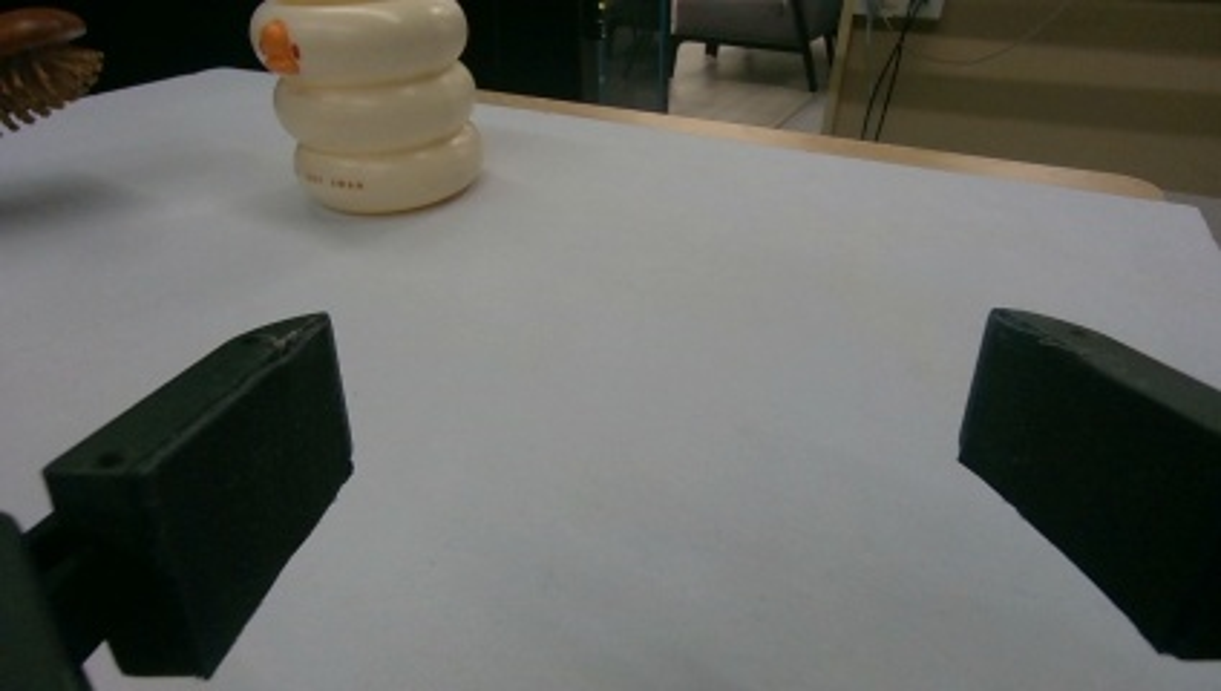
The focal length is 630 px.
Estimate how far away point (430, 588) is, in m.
0.152
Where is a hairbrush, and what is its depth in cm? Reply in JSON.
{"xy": [41, 59], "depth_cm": 30.9}
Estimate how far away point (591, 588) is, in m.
0.151
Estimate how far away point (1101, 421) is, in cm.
7.1
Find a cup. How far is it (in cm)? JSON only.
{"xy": [375, 99], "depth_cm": 29.8}
